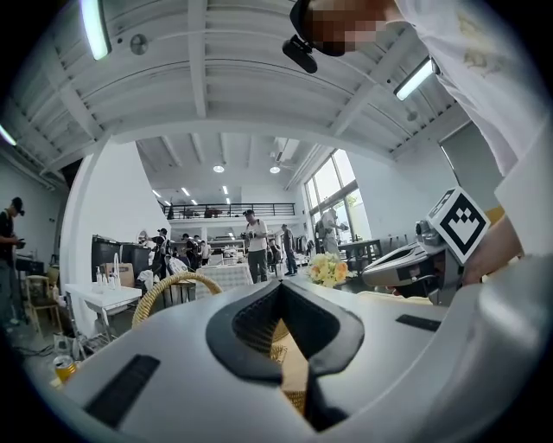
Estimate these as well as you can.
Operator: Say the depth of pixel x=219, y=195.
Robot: 588.3 centimeters
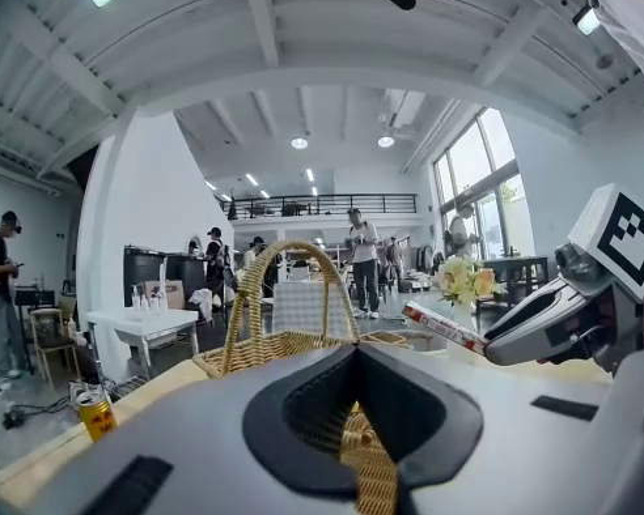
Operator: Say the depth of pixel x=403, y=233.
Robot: 614.7 centimeters
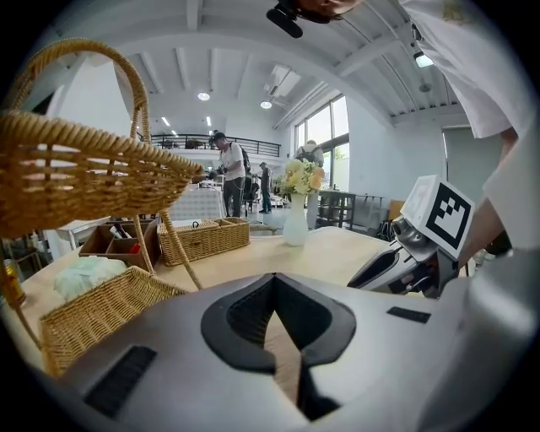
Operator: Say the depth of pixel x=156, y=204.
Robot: 7.3 centimeters
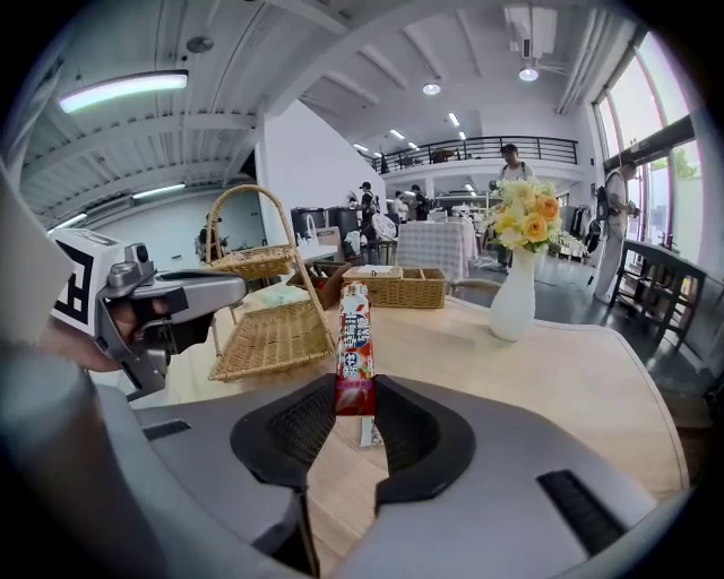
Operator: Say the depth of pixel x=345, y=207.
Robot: 298.8 centimeters
